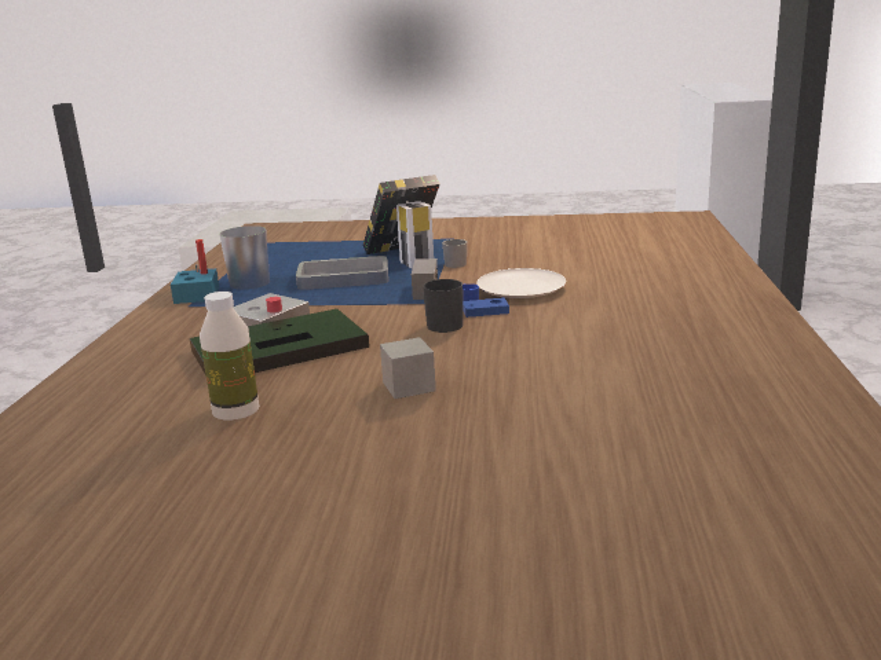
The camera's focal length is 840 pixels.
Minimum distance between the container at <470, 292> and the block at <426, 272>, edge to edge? 3.6 centimeters
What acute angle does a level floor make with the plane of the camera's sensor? 69°
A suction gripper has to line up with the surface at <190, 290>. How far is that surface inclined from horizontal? 89°
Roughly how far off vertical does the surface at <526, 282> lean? 88°
